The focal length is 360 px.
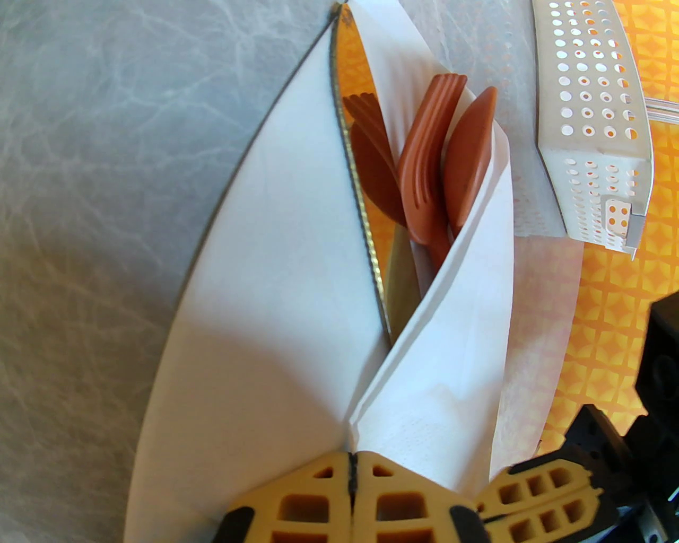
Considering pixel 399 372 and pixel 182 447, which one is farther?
pixel 399 372

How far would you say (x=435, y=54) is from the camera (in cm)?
9.7

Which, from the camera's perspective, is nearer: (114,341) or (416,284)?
(114,341)

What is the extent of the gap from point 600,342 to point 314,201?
2.267 feet

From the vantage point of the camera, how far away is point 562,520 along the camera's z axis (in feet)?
0.289

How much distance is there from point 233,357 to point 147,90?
50 mm

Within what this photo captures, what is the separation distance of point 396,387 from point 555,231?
0.258 m

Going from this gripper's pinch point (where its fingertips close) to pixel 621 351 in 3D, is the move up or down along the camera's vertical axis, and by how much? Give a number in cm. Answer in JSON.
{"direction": "down", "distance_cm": 8.5}

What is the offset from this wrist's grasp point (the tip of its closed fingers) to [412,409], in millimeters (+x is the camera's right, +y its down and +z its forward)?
(26, -9, 5)

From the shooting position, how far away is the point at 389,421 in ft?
0.305

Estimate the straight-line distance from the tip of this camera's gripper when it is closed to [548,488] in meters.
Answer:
0.096

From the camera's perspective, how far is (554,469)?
0.112m

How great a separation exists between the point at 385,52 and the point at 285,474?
0.109 metres

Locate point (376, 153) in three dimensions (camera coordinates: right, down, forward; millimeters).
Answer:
(8, -30, 78)

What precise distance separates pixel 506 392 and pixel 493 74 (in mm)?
200

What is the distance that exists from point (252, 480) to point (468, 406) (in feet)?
0.256

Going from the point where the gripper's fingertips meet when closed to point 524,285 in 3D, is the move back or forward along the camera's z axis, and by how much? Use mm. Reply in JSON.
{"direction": "forward", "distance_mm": 113}

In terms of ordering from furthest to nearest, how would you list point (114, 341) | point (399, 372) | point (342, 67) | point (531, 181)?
1. point (531, 181)
2. point (399, 372)
3. point (342, 67)
4. point (114, 341)

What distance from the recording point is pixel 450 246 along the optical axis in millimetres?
92

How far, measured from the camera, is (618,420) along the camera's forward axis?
48.0 centimetres

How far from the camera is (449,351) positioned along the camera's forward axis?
100mm

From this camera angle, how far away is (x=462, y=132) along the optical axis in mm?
82

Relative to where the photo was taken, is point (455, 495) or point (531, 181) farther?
point (531, 181)

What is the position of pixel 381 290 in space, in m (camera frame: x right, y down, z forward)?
(0.010, 0.002, 0.086)

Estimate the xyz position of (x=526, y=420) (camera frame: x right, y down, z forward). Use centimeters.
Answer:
(20.2, 14.9, 32.7)

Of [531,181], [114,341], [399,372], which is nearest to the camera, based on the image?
[114,341]

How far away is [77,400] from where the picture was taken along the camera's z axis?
1.66 inches
